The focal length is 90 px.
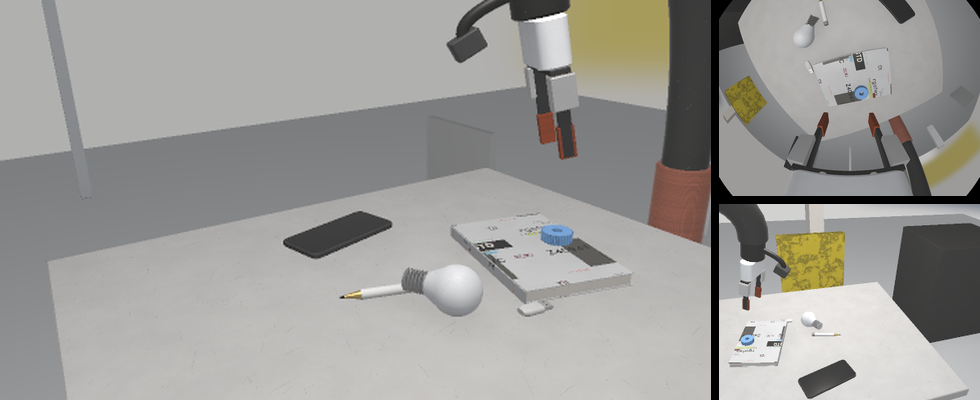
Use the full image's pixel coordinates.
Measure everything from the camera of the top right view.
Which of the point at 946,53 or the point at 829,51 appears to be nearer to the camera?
the point at 829,51

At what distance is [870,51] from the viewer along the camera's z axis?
0.681 ft

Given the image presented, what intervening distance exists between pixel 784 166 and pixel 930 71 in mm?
2075

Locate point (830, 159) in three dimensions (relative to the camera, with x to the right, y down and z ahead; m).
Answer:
(-0.524, 1.734, 2.260)

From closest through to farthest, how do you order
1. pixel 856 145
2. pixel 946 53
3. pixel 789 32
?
pixel 789 32 < pixel 946 53 < pixel 856 145

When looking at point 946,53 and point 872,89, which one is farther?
point 946,53

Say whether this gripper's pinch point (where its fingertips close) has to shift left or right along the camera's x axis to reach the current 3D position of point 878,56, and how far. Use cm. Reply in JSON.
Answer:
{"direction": "right", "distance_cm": 7.5}

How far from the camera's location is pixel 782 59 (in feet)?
0.738

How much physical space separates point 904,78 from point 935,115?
2.091 metres

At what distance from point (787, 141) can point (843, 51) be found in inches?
102.33

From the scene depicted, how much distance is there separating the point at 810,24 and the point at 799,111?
11.49 inches

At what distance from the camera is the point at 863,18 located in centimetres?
17.6

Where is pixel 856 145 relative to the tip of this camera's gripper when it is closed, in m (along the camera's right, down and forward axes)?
(0.142, 0.960, 1.663)

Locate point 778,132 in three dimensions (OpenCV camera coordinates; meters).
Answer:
(-1.719, 0.818, 1.722)

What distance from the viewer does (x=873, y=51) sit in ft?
0.679

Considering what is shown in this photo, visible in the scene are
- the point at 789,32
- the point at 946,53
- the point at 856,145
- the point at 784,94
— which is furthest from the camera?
the point at 856,145

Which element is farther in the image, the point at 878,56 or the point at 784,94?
the point at 784,94

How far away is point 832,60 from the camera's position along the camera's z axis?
220 mm

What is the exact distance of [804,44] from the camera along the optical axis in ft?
0.565

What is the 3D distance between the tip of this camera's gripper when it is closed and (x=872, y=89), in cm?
14.4

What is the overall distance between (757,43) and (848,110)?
424 mm

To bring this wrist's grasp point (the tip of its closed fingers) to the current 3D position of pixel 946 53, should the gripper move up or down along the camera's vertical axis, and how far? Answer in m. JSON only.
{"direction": "up", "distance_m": 0.715}

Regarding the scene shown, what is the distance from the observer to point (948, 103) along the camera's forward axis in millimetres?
1270

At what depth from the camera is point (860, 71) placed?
0.235 meters

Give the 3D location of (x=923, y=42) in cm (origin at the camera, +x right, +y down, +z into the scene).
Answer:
(22.3, -16.6, 19.1)

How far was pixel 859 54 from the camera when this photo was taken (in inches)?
8.33

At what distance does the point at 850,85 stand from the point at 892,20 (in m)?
0.218
